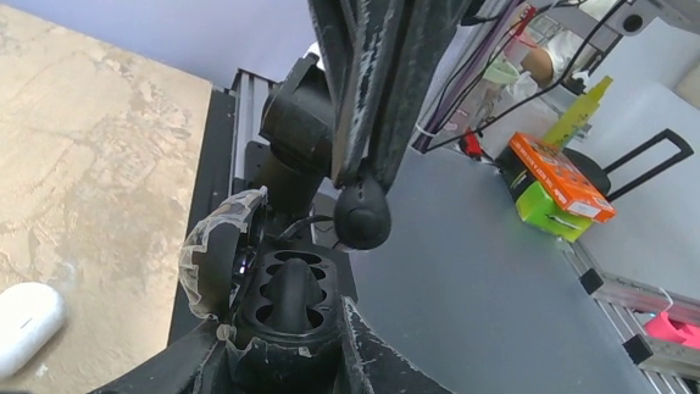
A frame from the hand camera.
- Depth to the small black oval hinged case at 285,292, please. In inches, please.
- approximately 4.5 inches
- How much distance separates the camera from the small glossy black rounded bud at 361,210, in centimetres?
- approximately 12.6 centimetres
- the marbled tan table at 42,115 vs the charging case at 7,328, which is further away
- the marbled tan table
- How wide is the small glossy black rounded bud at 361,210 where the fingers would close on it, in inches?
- approximately 0.6 inches
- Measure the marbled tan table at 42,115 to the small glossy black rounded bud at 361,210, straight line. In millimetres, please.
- approximately 438 millimetres
